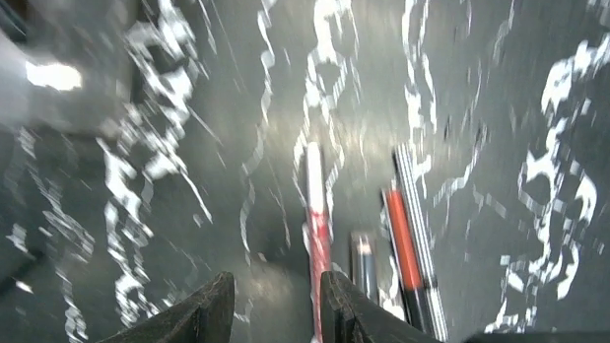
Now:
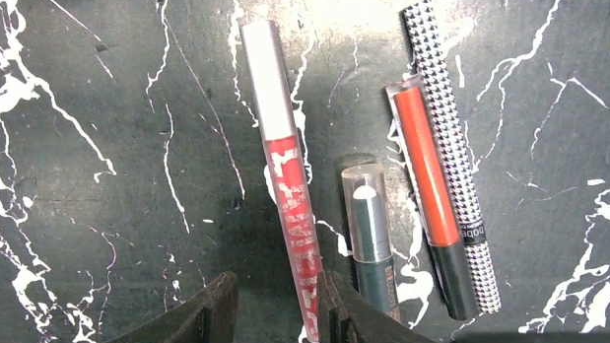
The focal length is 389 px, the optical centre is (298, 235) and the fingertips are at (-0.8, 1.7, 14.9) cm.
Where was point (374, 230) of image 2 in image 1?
[368, 273]
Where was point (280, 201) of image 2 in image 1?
[313, 248]
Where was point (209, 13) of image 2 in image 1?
[285, 135]
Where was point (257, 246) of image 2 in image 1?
[291, 279]
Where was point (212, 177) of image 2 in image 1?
[270, 230]
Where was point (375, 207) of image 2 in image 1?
[370, 259]
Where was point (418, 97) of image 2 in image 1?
[399, 196]
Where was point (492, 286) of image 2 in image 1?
[442, 322]
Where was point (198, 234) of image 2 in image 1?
[254, 265]
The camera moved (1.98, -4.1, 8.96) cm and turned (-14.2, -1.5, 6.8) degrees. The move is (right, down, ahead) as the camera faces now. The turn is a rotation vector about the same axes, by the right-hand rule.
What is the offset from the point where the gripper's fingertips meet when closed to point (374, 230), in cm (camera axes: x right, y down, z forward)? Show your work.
Same point in image 1: (368, 273)
Lens distortion: small
Without the rotation = (368, 273) rotated by (14.2, 1.5, -6.8) degrees = (378, 167)
Disparity in y = 167 - 230 = -63 px
Pixels from centre = 167 - 235 = -68 px
Depth = (focal length * move down - pixels from centre * move ahead) / disparity = (389 * (-4.1) - (-68) * 8.96) / (-63) = (-1594.9 - (-609.28)) / (-63) = -985.62 / (-63) = 15.6 cm
Right of the camera = (x - centre x) * depth / focal length = (374 - 298) * 15.6 / 389 = 3.0 cm
Down from the camera = (y - centre y) * depth / focal length = (230 - 235) * 15.6 / 389 = -0.2 cm
Offset = (right, down, depth) - fingertips = (3.0, -0.2, 15.6) - (-0.8, 1.7, 14.9) = (3.8, -1.9, 0.7) cm
If I closed now, would that point be between the fingertips? no
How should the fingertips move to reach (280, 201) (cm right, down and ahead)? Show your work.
Same point in image 1: (313, 248)
Lens distortion: small
Without the rotation = (313, 248) rotated by (14.2, 1.5, -6.8) degrees = (319, 148)
Disparity in y = 148 - 201 = -53 px
Pixels from centre = 148 - 235 = -87 px
Depth = (focal length * move down - pixels from centre * move ahead) / disparity = (389 * (-4.1) - (-87) * 8.96) / (-53) = (-1594.9 - (-779.52)) / (-53) = -815.38 / (-53) = 15.4 cm
Right of the camera = (x - centre x) * depth / focal length = (280 - 298) * 15.4 / 389 = -0.7 cm
Down from the camera = (y - centre y) * depth / focal length = (201 - 235) * 15.4 / 389 = -1.3 cm
Offset = (right, down, depth) - fingertips = (-0.7, -1.3, 15.4) - (-0.8, 1.7, 14.9) = (0.1, -3.0, 0.5) cm
If I closed now, would that point be between the fingertips? no
